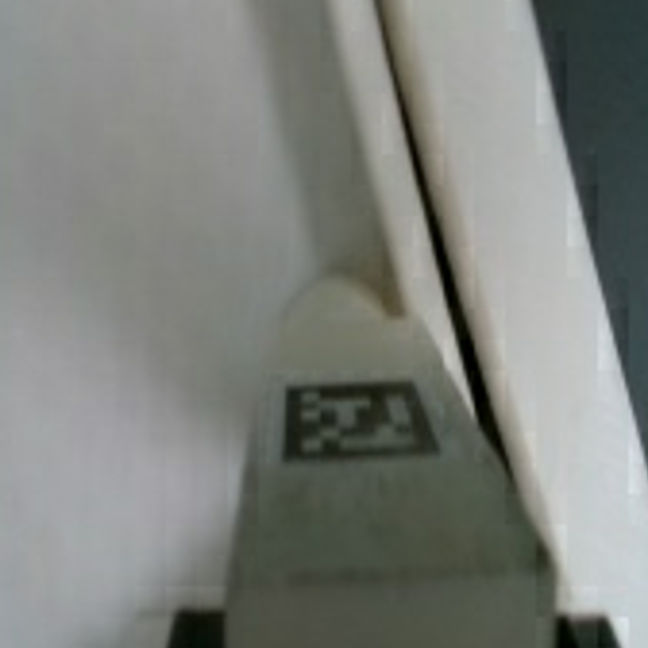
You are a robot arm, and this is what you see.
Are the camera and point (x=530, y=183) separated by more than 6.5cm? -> yes
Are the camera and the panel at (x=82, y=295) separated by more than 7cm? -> yes
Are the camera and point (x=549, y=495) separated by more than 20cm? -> no
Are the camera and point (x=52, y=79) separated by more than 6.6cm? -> yes
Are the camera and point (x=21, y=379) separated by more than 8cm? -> yes
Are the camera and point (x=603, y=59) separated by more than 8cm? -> yes
